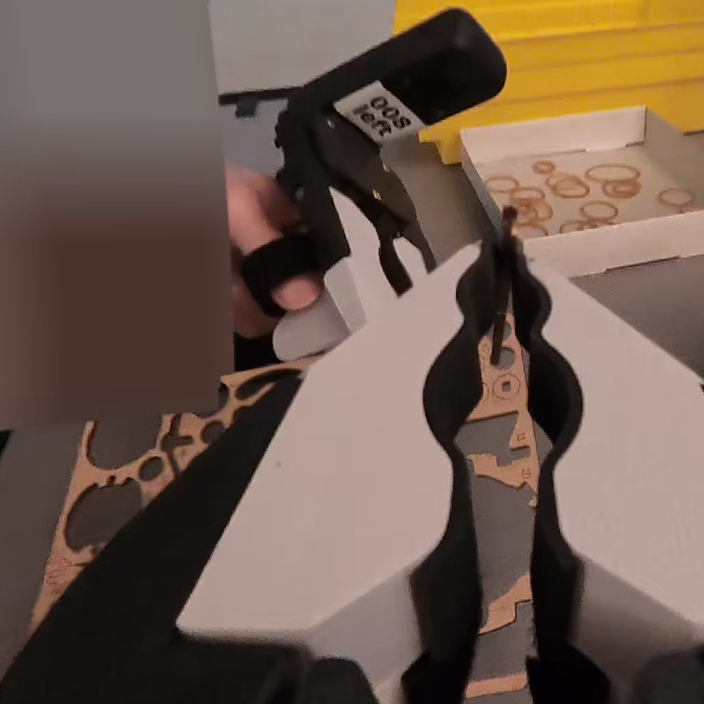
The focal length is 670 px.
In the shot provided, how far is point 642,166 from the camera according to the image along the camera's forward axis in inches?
20.13

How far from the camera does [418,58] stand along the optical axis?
0.293 m

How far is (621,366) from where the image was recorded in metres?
0.091

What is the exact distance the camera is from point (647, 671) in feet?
0.188

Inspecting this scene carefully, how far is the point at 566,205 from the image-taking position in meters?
0.480

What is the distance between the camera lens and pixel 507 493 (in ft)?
0.978

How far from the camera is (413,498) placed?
79 mm
